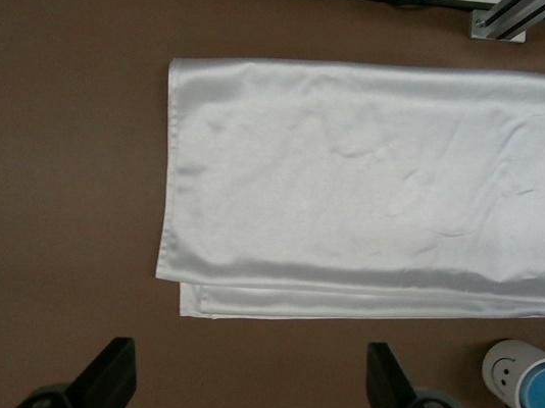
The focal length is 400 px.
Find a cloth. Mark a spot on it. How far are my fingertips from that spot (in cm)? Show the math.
Where the fingertips would meet: pixel (251, 359), depth: about 16.4 cm
Cloth: pixel (338, 190), depth: about 56.1 cm
Ahead = object depth - fingertip depth = 56.1 - 16.4 = 39.7 cm
Right of the fingertips: about 9.7 cm
Down from the fingertips: about -9.1 cm
Distance = sqrt(ahead^2 + right^2 + down^2) = sqrt(39.7^2 + 9.7^2 + (-9.1)^2) = 41.9 cm
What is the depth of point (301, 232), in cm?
55.7
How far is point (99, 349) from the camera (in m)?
0.551
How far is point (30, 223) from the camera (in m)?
0.547
